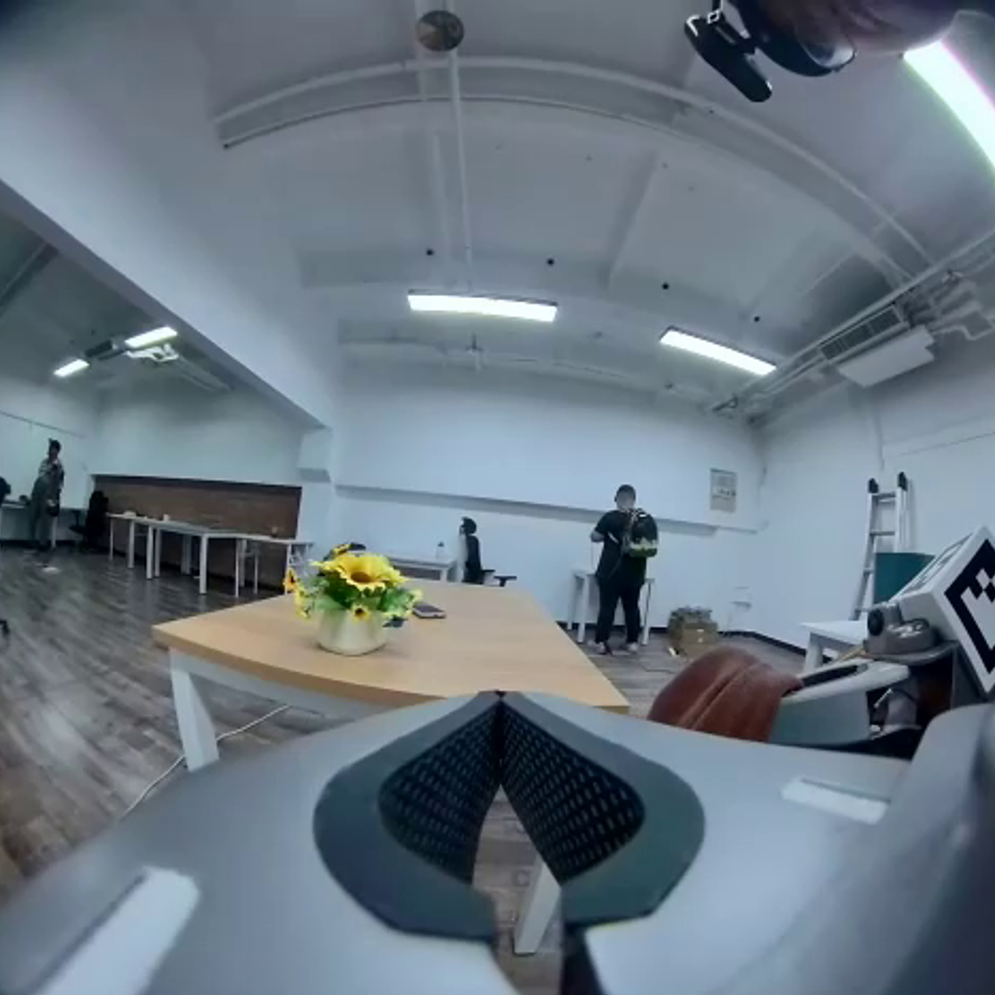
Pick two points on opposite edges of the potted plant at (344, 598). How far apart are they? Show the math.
Actual size ~ 15.9 cm
Edge pixels: (319, 624), (384, 559)
Size in pixels = sqrt((384 - 319)**2 + (624 - 559)**2) = 92 px
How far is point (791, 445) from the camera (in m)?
3.254
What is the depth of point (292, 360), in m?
2.491
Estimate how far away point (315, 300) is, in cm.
256.3
